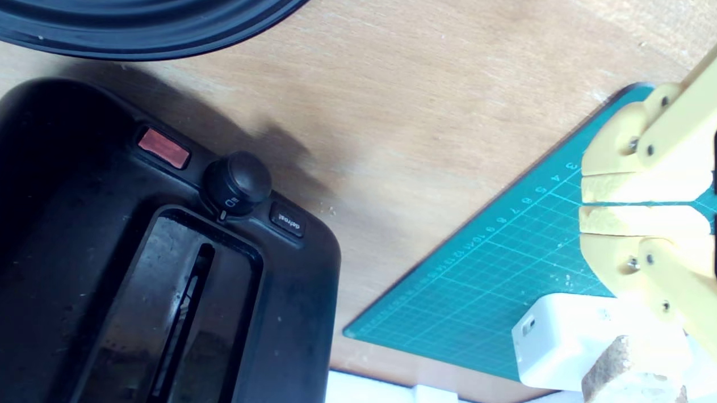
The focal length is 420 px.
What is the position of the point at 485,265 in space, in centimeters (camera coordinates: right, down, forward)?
(12.0, 6.0, 39.9)

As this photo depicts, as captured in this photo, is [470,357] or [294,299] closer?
[294,299]

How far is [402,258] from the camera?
40.7 cm

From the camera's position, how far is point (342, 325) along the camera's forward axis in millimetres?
534

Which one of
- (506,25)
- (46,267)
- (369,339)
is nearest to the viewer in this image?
(46,267)

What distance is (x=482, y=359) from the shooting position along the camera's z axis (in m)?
0.572

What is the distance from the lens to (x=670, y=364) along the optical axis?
1.135ft

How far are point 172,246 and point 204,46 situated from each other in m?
0.110

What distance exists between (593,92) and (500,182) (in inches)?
3.41

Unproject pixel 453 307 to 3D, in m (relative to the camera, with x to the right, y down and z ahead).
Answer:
(0.106, 0.118, 0.467)

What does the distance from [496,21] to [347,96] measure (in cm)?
9.5

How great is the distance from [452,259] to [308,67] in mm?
229

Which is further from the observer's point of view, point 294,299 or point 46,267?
point 294,299

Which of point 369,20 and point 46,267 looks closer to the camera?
point 46,267

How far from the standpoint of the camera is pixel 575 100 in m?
0.262

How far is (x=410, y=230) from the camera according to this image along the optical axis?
37.3 cm

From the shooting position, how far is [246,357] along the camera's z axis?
0.225 metres

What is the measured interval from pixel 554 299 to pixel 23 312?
0.421 metres

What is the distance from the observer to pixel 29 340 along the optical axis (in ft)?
0.528

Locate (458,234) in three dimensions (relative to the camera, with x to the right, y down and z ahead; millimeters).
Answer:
(87, 28, 367)

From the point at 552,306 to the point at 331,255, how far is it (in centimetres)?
24.3

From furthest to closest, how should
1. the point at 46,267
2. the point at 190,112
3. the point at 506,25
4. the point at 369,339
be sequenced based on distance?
the point at 369,339 > the point at 190,112 > the point at 506,25 > the point at 46,267

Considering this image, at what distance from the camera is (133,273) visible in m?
0.199
